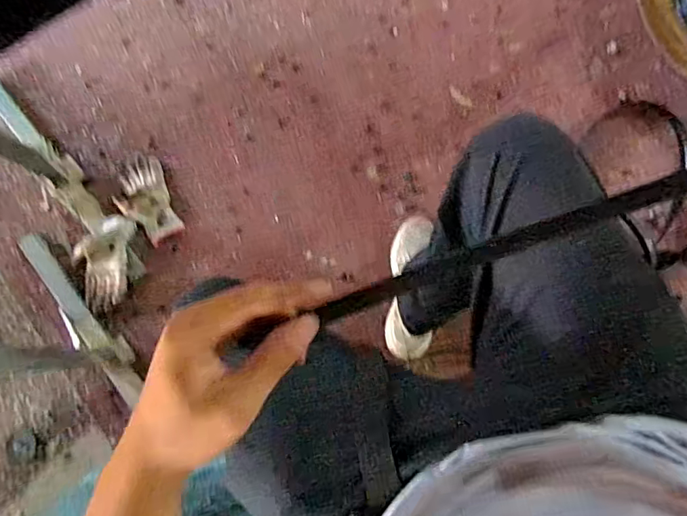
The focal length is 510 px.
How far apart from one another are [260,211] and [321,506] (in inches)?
29.89

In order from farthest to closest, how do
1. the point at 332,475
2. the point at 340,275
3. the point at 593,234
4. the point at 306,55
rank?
1. the point at 306,55
2. the point at 340,275
3. the point at 593,234
4. the point at 332,475

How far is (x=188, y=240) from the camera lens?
3.617ft

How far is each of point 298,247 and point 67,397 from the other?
0.571 meters

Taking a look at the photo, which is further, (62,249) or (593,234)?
(62,249)

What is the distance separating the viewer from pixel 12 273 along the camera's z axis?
3.613 ft

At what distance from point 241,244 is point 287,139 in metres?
0.256

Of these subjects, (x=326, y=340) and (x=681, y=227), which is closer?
(x=326, y=340)

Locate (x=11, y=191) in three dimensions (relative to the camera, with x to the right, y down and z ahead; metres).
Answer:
(-0.729, -0.145, 1.118)

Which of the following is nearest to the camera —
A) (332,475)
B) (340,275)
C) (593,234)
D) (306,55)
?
(332,475)

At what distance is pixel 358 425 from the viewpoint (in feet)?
1.579

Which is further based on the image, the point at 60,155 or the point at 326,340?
the point at 60,155

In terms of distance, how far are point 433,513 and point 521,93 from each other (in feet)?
3.368

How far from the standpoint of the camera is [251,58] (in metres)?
1.171

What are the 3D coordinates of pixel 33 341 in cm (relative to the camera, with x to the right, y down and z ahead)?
(-65.3, 17.6, 107.2)

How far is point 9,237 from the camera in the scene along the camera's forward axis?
3.676 feet

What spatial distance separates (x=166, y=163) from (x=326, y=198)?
0.366 m

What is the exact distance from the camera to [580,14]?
3.862ft

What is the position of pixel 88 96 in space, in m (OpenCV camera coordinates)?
(-0.589, -0.372, 1.176)

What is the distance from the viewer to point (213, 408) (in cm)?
28.9

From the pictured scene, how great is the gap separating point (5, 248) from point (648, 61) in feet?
4.941

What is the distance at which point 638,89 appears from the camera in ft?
3.817

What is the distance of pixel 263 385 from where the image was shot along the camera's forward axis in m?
0.295
